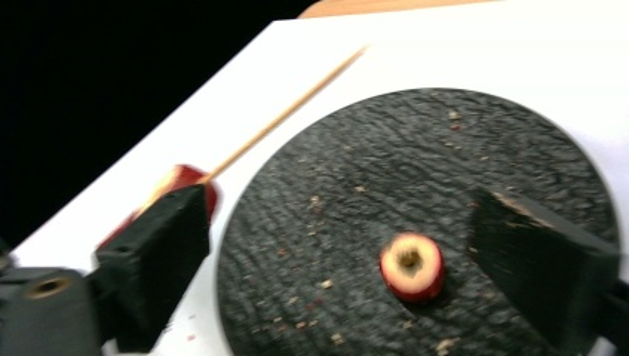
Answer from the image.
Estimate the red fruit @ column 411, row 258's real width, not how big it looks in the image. Approx. 2.8 centimetres
